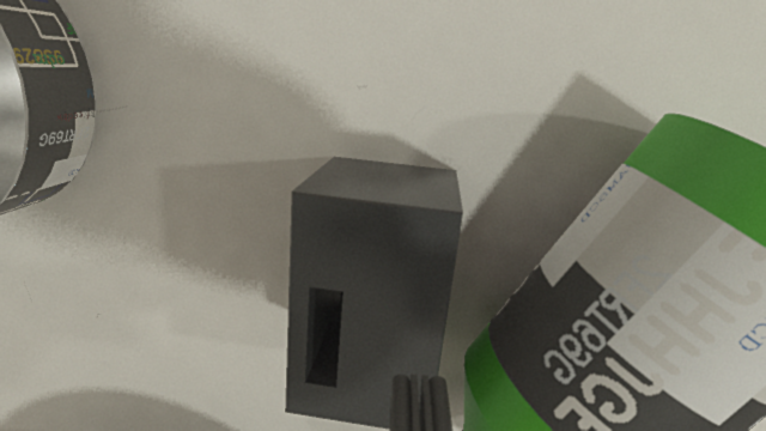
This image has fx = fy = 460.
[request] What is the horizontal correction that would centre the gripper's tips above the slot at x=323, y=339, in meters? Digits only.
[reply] 0.025
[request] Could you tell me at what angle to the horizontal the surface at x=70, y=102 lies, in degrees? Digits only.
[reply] 90
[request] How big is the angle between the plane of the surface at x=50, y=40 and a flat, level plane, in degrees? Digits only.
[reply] 90
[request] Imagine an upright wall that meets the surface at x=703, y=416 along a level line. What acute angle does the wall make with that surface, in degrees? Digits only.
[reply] 85
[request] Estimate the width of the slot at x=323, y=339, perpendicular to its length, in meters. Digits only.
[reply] 0.008
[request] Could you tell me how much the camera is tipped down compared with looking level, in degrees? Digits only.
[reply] 71
